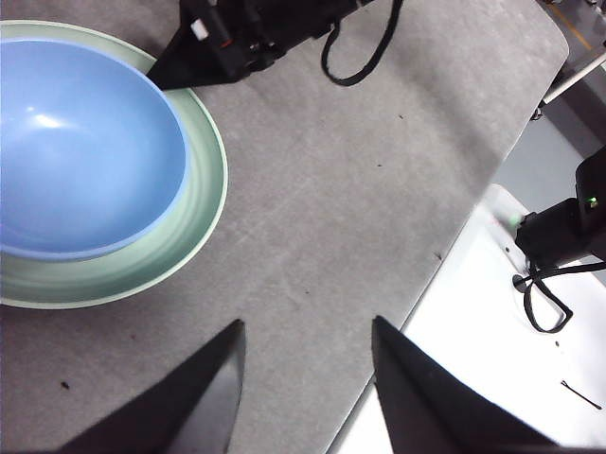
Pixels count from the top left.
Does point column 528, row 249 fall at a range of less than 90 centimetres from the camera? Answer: Yes
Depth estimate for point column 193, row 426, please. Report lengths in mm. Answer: Roughly 82 millimetres
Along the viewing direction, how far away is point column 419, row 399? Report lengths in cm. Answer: Roughly 8.1 centimetres
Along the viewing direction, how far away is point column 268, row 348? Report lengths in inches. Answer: Roughly 12.0 inches
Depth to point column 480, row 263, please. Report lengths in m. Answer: Roughly 0.442 metres
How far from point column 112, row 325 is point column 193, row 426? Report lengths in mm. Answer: Roughly 212 millimetres
